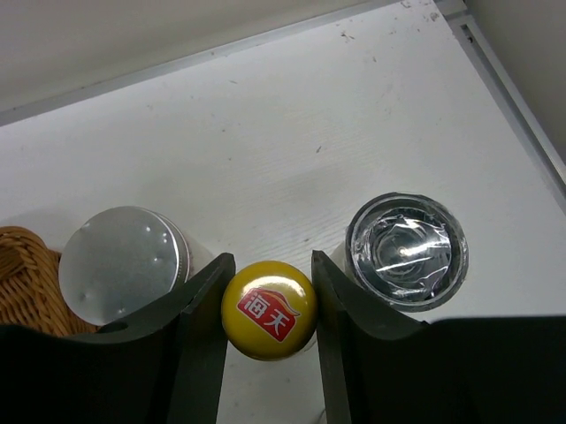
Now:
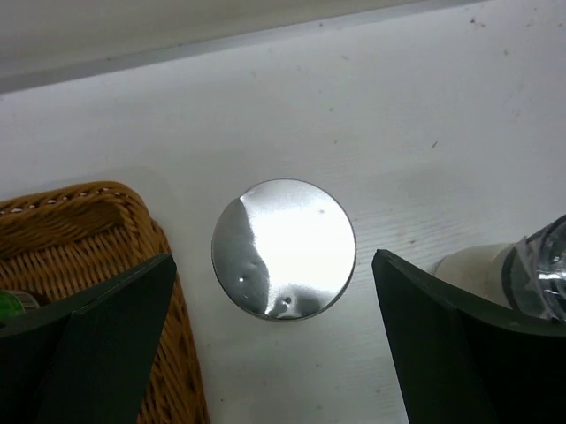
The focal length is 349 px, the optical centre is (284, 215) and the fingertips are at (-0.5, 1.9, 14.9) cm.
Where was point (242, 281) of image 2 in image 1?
[82, 299]
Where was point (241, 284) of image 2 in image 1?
[82, 302]
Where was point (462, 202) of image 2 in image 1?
[347, 198]
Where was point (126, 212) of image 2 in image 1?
[26, 253]
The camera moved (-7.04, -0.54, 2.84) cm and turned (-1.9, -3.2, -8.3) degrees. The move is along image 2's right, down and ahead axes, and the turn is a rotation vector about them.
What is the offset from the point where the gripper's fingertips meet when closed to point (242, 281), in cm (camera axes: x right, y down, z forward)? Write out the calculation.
Same point in image 1: (82, 299)
Lens distortion: small
Without the rotation = (82, 299) rotated by (1.9, 3.2, 8.3) degrees = (100, 257)
Shift in x = 100 - 242 = -142 px
Pixels from centre = 100 - 284 = -184 px
Depth = (focal length · move right - pixels from centre · move ahead) / shift = (349 · (-7.04) - (-184) · 2.84) / (-142) = (-2456.96 - (-522.56)) / (-142) = -1934.4 / (-142) = 13.6 cm
Right of the camera = (x - centre x) · depth / focal length = (242 - 284) · 13.6 / 349 = -1.6 cm
Down from the camera = (y - centre y) · depth / focal length = (281 - 215) · 13.6 / 349 = 2.6 cm
Offset = (right, down, depth) - fingertips = (-1.6, 2.6, 13.6) - (-0.5, 1.9, 14.9) = (-1.1, 0.7, -1.3) cm
If I closed now, would that point be between the fingertips? yes
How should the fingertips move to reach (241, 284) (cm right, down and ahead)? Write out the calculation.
Same point in image 1: (82, 302)
Lens distortion: small
Without the rotation = (82, 302) rotated by (1.9, 3.2, 8.3) degrees = (99, 260)
Shift in x = 99 - 241 = -142 px
Pixels from centre = 99 - 284 = -185 px
Depth = (focal length · move right - pixels from centre · move ahead) / shift = (349 · (-7.04) - (-185) · 2.84) / (-142) = (-2456.96 - (-525.4)) / (-142) = -1931.56 / (-142) = 13.6 cm
Right of the camera = (x - centre x) · depth / focal length = (241 - 284) · 13.6 / 349 = -1.7 cm
Down from the camera = (y - centre y) · depth / focal length = (284 - 215) · 13.6 / 349 = 2.7 cm
Offset = (right, down, depth) - fingertips = (-1.7, 2.7, 13.6) - (-0.5, 1.9, 14.9) = (-1.2, 0.8, -1.3) cm
If I closed now, would that point be between the fingertips? yes
